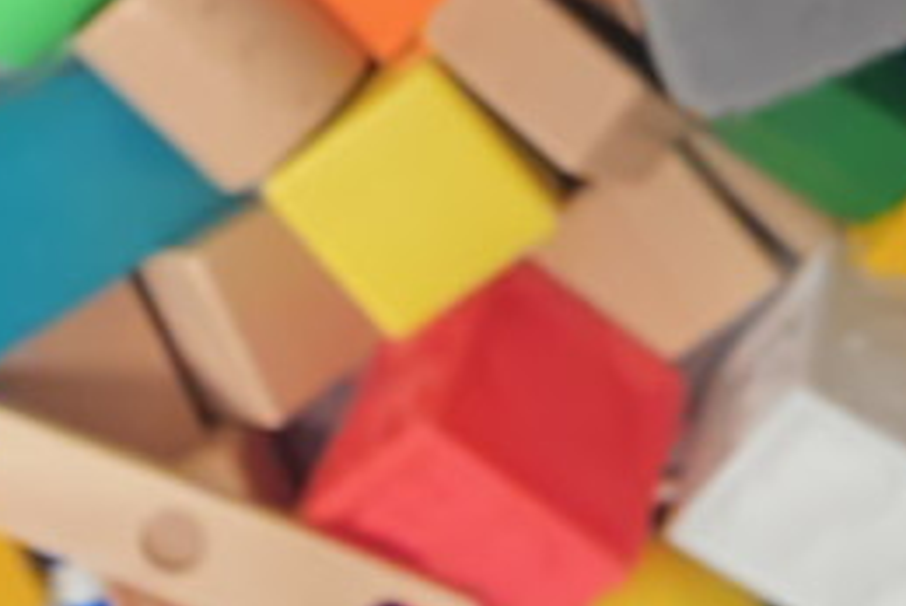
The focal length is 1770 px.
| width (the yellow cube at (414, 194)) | 4.6 centimetres |
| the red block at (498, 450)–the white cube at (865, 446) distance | 7.2 centimetres |
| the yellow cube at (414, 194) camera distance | 35.8 centimetres |
